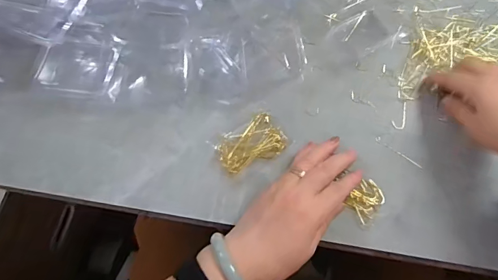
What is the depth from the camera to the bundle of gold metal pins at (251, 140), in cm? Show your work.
Opposite edges: (220, 166), (278, 127)
True size across the line of sight: about 7.4 cm
Size in pixels = sqrt((278 - 220)^2 + (166 - 127)^2) = 70 px
Focal length: about 380 px
Depth = focal length * true size / size in pixels = 380 * 7.4 / 70 = 40.2 cm
